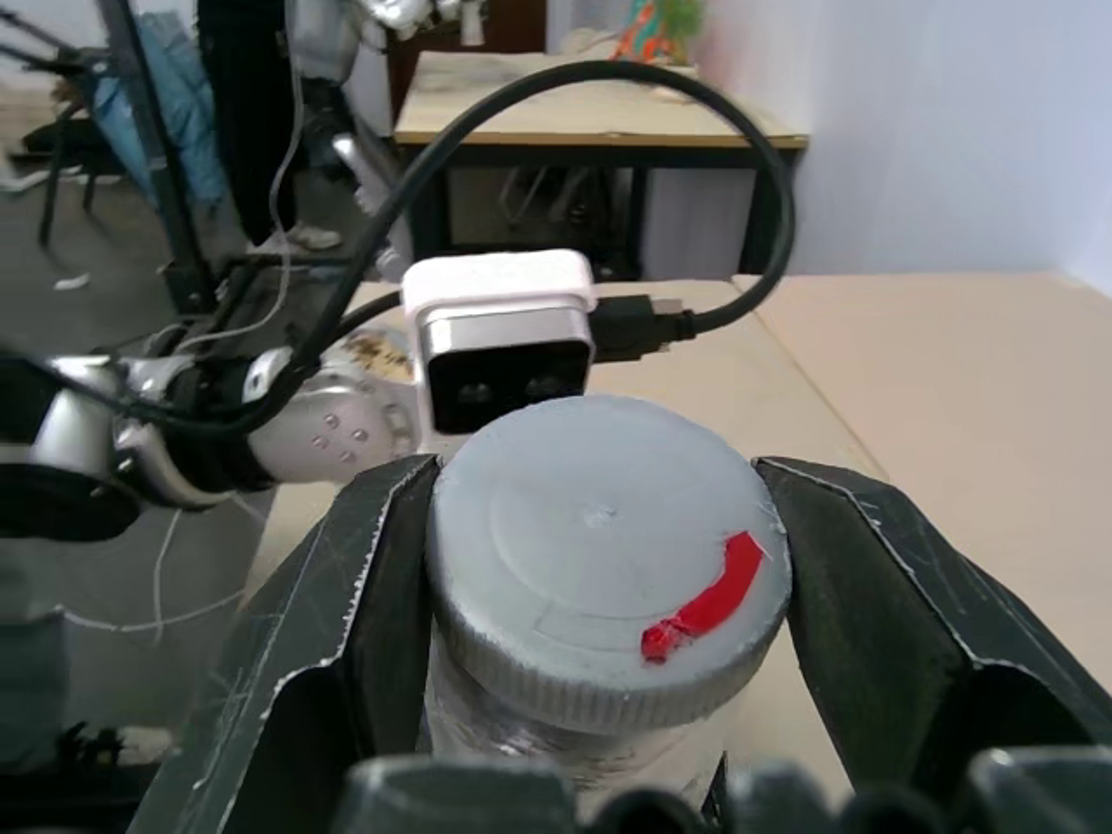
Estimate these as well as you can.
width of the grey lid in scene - 1.7 in.
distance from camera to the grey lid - 3.2 in.
